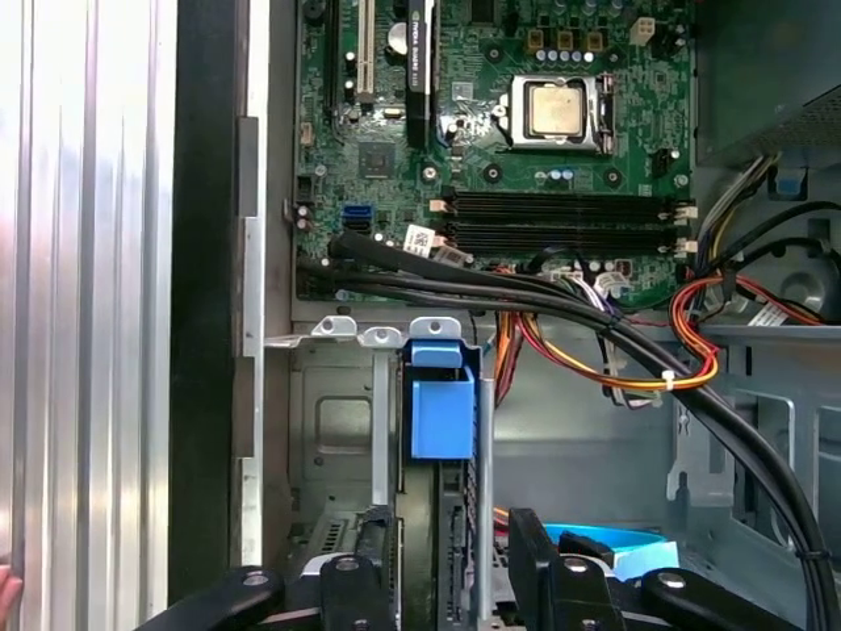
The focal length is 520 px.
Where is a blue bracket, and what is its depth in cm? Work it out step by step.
Pixel: (442, 404)
Endpoints: (442, 341), (442, 459)
Size in pixels = 459 - 341 = 118 px
Physical size: about 4.0 cm
Depth = focal length * physical size / size in pixels = 520 * 4.0 / 118 = 17.6 cm
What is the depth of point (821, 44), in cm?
23.3
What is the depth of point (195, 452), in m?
0.156
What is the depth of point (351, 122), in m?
0.313
